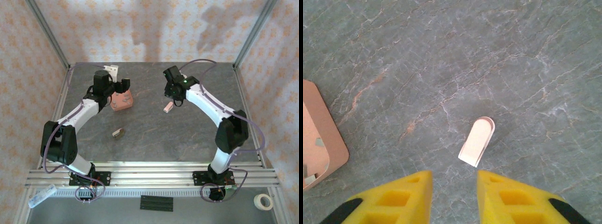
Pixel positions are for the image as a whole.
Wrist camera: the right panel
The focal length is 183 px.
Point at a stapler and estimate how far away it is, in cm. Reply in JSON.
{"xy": [475, 141], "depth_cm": 21.9}
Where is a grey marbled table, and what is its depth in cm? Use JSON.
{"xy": [397, 70], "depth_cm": 29.2}
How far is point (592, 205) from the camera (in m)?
0.22
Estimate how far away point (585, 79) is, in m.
0.23
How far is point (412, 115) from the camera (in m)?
0.28
